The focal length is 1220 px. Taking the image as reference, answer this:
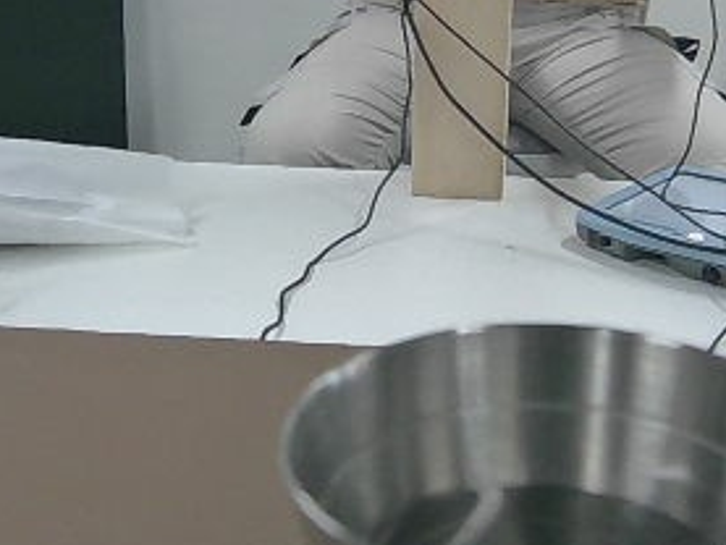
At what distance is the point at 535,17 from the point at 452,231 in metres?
0.568

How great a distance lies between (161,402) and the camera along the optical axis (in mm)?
589

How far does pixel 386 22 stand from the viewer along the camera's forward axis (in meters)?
1.545

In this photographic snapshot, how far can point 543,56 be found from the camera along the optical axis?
5.172 ft

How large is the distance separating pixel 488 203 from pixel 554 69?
39.8 centimetres

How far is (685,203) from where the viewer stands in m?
1.125

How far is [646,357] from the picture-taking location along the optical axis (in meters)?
0.324

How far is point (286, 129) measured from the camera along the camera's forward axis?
1415 millimetres

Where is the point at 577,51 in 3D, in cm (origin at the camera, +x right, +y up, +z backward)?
(27.9, 28.7, -155.4)

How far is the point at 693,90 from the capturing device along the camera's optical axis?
1.451m

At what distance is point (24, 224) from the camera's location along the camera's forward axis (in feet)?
3.505

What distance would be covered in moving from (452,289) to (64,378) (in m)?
0.452

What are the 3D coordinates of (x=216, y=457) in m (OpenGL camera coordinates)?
(-0.063, -0.079, -0.541)

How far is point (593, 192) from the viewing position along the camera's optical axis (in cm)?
127.6

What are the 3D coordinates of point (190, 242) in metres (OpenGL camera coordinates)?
(-0.155, 0.028, -1.111)
